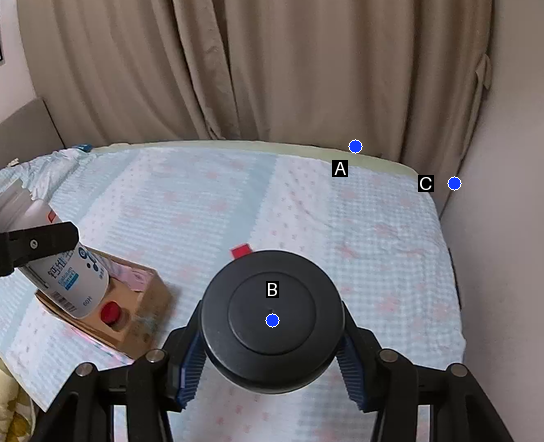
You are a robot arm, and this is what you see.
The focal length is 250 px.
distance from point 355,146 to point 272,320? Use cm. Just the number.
86.1
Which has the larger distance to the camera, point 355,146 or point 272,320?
point 355,146
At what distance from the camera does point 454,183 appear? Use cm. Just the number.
72.7
